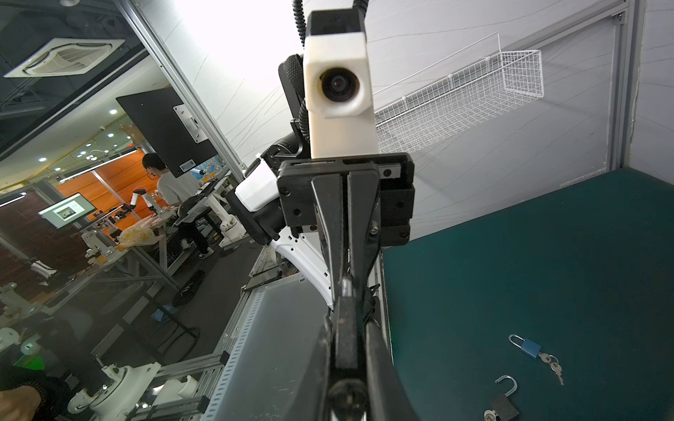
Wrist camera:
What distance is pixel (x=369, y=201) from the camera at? about 147 millimetres
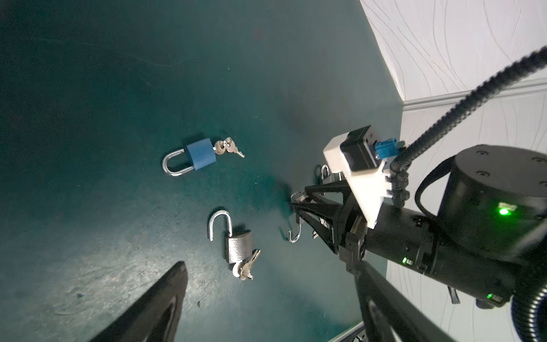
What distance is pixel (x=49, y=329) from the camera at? about 130 millimetres
